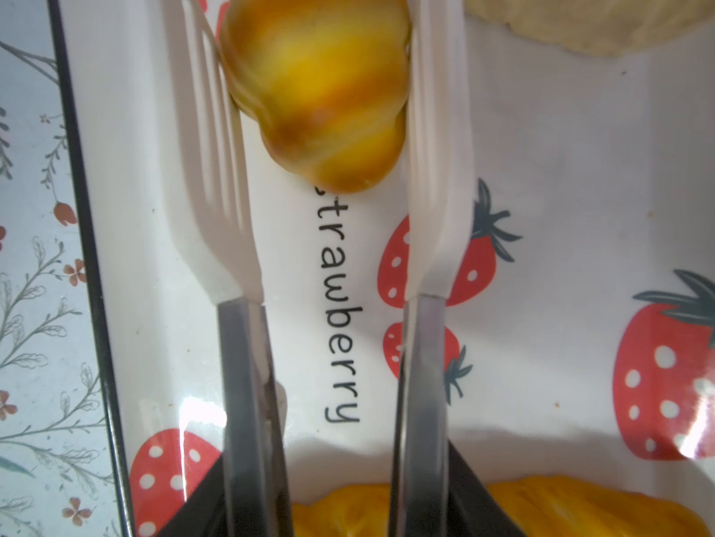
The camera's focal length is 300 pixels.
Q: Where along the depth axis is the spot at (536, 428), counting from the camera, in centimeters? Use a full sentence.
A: From the lens, the spot at (536, 428) is about 14.5 centimeters away.
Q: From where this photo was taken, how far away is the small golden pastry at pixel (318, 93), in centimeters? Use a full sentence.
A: The z-distance from the camera to the small golden pastry at pixel (318, 93) is 8.7 centimeters.
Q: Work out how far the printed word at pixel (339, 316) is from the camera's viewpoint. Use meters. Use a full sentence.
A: From the lens, the printed word at pixel (339, 316) is about 0.138 meters away.
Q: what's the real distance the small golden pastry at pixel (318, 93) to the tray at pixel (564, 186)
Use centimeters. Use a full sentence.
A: The segment joining the small golden pastry at pixel (318, 93) and the tray at pixel (564, 186) has a length of 11.3 centimeters.
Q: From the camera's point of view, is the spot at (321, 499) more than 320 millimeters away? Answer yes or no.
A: No
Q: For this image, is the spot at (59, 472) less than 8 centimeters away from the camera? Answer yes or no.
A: No
